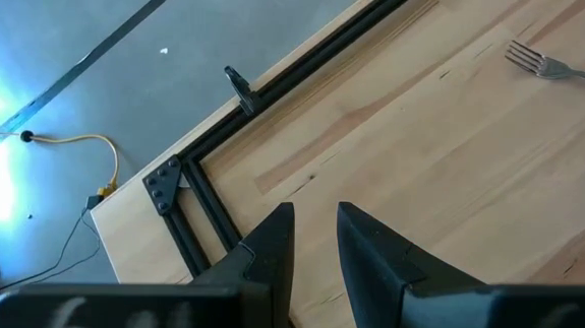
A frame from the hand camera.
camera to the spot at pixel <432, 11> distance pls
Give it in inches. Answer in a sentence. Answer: Along the camera's viewing axis, the spot at pixel <432, 11> is 16.1 inches out.
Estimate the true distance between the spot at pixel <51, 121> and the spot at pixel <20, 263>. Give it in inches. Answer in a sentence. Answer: As the crow flies, the spot at pixel <51, 121> to the spot at pixel <20, 263> is 29.4 inches.
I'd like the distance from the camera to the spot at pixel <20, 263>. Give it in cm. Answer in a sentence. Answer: The distance from the camera to the spot at pixel <20, 263> is 162.2 centimetres.
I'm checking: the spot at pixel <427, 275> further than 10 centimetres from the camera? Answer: no
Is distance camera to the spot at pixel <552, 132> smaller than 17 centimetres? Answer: no
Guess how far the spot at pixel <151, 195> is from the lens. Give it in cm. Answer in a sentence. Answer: The camera is separated from the spot at pixel <151, 195> by 44.2 centimetres.
